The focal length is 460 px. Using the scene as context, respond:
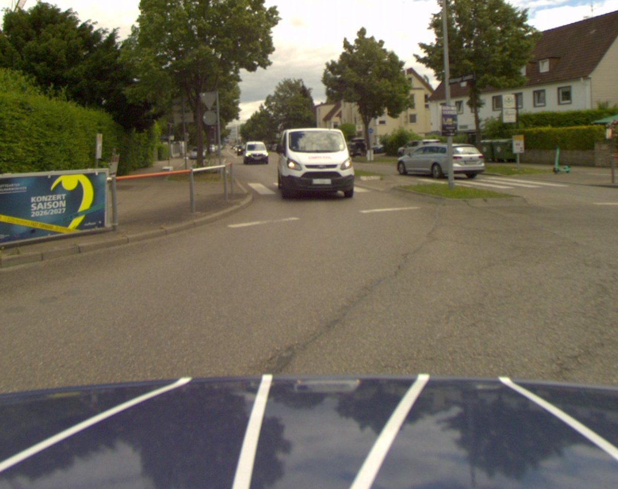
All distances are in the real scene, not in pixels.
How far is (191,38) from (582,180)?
16.5m

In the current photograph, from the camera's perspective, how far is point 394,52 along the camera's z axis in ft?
120

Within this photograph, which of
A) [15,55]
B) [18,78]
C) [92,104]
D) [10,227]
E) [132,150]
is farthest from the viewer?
[132,150]

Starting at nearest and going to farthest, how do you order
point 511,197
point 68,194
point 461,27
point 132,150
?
point 68,194, point 511,197, point 132,150, point 461,27

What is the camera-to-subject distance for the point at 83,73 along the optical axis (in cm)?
1747

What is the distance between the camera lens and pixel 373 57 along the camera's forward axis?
118ft

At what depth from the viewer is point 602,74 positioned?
35320 mm

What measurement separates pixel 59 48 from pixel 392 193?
14800mm

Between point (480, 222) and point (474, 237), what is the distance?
155cm

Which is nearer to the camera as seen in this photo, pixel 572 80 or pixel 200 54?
pixel 200 54

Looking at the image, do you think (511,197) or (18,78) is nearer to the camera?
(511,197)

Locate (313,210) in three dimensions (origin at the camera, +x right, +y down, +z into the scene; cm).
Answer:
(7, -86, 1138)

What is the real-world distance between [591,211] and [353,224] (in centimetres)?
601

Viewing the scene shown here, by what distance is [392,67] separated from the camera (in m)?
37.0

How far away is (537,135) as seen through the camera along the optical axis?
88.3ft

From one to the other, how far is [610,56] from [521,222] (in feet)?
115

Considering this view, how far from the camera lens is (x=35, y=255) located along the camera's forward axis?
6388 millimetres

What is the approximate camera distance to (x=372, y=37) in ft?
126

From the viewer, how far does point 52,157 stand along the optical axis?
11.2 metres

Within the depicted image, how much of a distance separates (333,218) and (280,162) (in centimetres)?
480

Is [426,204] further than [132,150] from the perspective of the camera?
No

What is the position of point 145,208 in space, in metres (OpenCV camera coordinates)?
(-3.95, -0.85, 10.84)

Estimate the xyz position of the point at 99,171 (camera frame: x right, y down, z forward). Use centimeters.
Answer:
(-741, -251, 1551)
